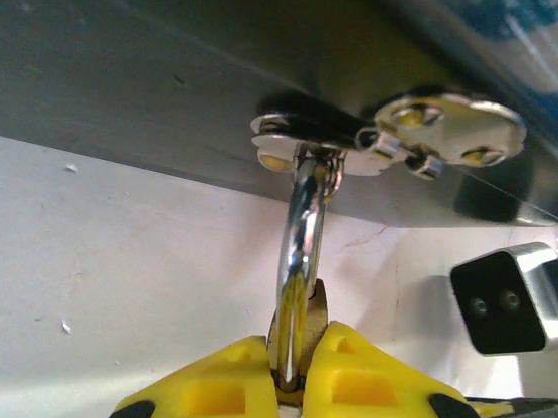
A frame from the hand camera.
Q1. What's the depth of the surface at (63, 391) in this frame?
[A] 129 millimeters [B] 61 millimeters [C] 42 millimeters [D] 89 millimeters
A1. D

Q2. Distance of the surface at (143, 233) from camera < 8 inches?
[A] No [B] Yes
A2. B

